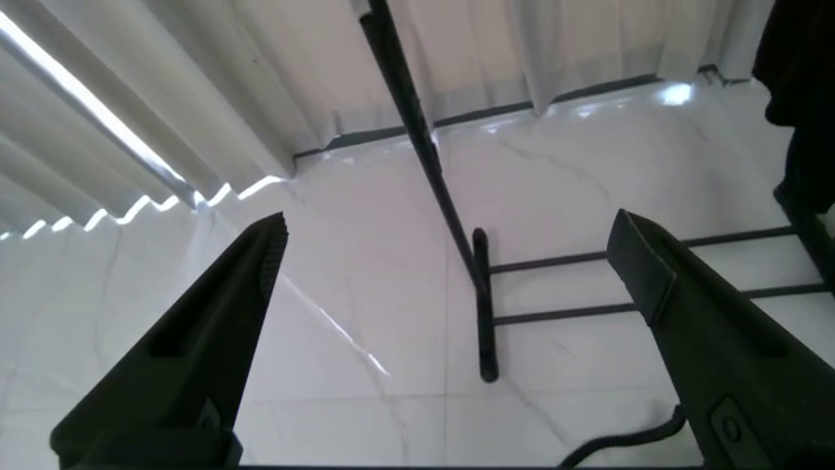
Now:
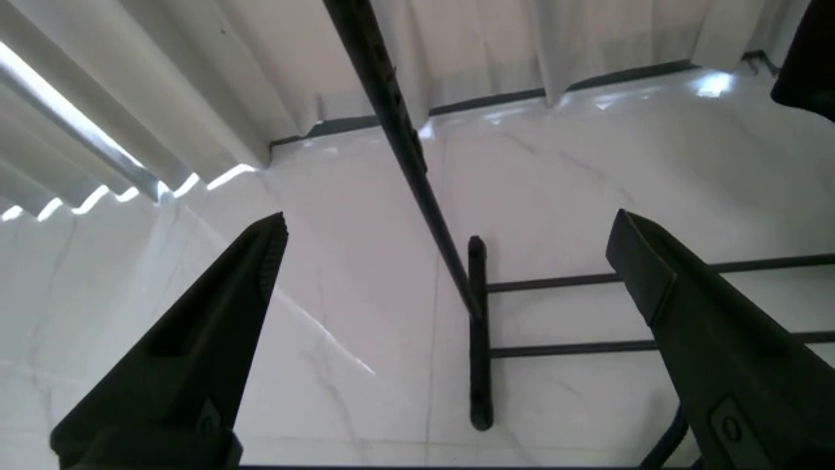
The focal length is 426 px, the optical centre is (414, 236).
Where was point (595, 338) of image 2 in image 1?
[580, 305]
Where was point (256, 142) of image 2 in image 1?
[283, 155]
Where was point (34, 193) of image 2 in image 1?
[83, 205]
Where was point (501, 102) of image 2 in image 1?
[496, 114]
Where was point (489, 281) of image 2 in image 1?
[492, 264]
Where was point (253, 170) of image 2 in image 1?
[279, 180]
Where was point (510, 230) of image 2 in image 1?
[508, 222]
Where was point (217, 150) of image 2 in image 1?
[247, 163]
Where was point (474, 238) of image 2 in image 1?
[477, 230]
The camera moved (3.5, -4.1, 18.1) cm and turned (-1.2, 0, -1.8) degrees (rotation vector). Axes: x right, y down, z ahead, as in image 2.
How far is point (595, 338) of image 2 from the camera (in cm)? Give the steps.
In image 1: (580, 305)
Lens distortion: small
Without the rotation = (580, 305) rotated by (1.2, 0, 1.8) degrees = (577, 301)
Shift in y = 301 − 338 = -37 px
Pixels from centre = 301 − 236 = 65 px
Depth = (focal length × move down − pixels from centre × move ahead) ÷ shift = (426 × (-4.1) − 65 × 18.1) ÷ (-37) = (-1746.6 − 1176.5) ÷ (-37) = -2923.1 ÷ (-37) = 79.0 cm
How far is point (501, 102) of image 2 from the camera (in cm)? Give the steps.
In image 1: (496, 114)
Lens distortion: small
Without the rotation = (496, 114) rotated by (1.2, 0, 1.8) degrees = (500, 107)
Shift in y = 107 − 102 = 5 px, too small to triangulate
Depth ≈ 122.4 cm
